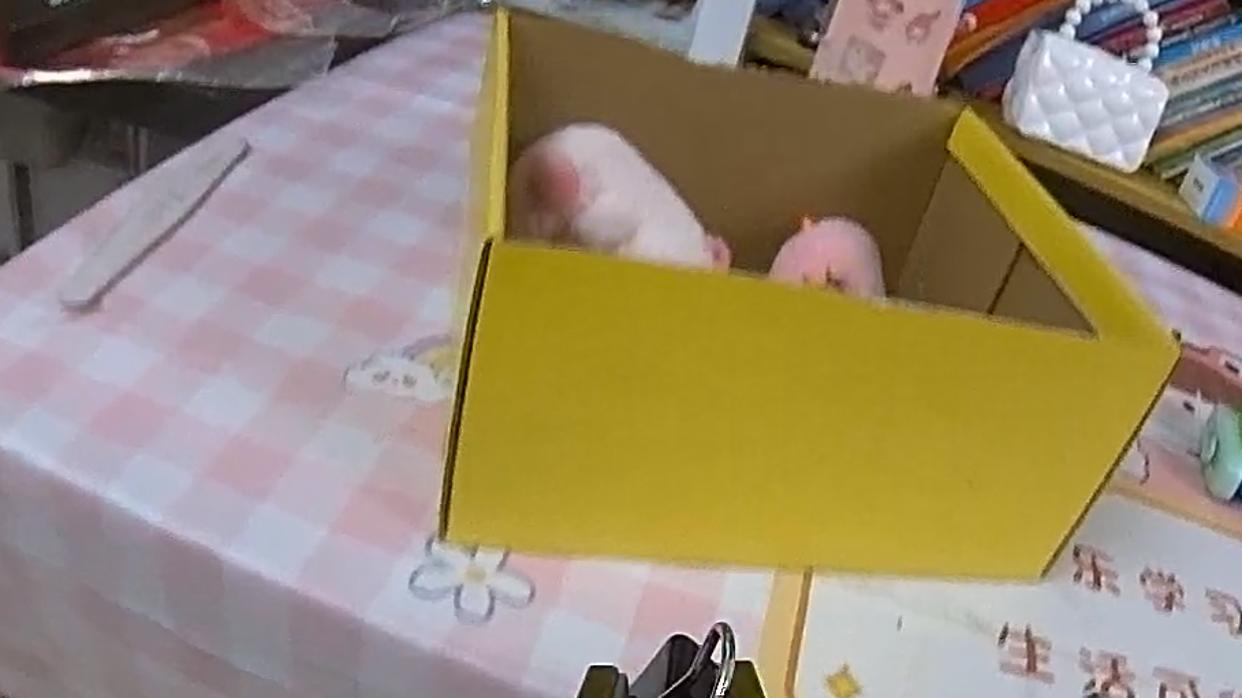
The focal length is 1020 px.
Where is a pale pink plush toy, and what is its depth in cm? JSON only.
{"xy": [832, 253], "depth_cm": 47.1}
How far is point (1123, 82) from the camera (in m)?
0.722
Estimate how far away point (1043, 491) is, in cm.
36.2
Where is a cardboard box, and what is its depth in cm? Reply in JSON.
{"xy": [947, 426], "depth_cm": 33.2}
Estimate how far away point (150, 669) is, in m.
0.354
